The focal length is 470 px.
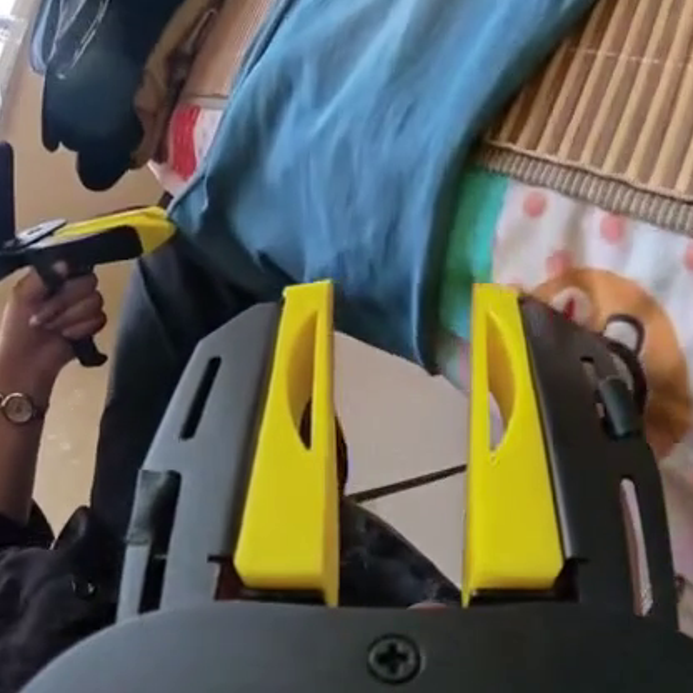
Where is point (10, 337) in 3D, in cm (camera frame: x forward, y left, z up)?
(33.6, 27.8, 0.2)

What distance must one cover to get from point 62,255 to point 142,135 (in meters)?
0.292

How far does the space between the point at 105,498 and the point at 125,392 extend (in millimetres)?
95

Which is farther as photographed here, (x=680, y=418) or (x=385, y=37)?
(x=385, y=37)

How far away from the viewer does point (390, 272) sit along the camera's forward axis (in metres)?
0.184

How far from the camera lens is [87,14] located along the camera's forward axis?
37.9 cm

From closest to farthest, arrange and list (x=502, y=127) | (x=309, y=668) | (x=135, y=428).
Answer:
(x=309, y=668)
(x=502, y=127)
(x=135, y=428)

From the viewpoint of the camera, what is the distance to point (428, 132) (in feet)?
0.541

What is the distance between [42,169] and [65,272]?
1324 mm

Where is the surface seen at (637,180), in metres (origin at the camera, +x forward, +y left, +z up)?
(0.114, -0.085, 0.047)

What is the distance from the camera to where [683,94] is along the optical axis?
10.1 centimetres

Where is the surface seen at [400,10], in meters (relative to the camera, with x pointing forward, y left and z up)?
(0.179, -0.022, 0.153)

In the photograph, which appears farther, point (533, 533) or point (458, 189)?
point (458, 189)

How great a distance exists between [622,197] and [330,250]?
12.4 centimetres

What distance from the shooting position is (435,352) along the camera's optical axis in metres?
0.187

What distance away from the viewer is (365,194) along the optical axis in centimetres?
19.0

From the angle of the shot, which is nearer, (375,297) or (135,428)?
(375,297)

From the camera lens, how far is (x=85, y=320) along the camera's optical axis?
0.346m

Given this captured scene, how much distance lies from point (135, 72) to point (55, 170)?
1.122m

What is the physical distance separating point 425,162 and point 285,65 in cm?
13.2

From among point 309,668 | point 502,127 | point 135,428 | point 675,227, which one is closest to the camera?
point 309,668

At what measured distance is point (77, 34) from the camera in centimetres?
38.9

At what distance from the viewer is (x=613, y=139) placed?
0.392 feet
